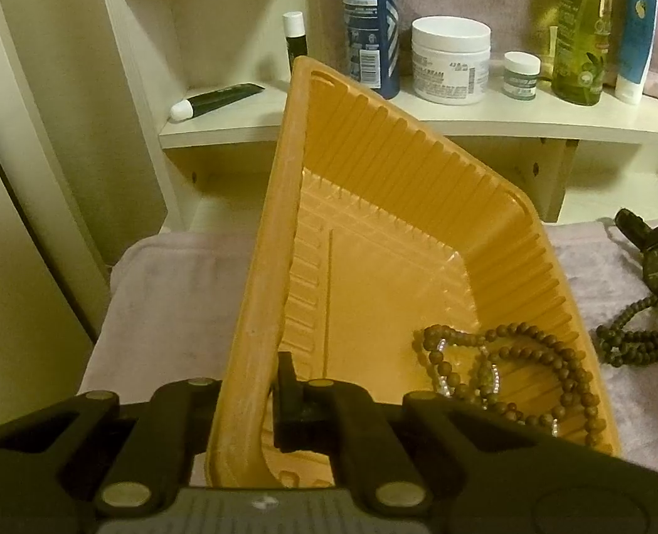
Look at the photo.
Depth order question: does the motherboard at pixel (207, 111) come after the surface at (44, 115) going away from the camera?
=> I can't see the motherboard here.
Quick one: depth of the tilted tray at pixel (401, 239), in mm? Answer in a sentence.
=> The tilted tray at pixel (401, 239) is at a depth of 324 millimeters.
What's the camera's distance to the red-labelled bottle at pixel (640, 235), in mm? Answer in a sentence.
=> I don't see the red-labelled bottle anywhere in the frame.
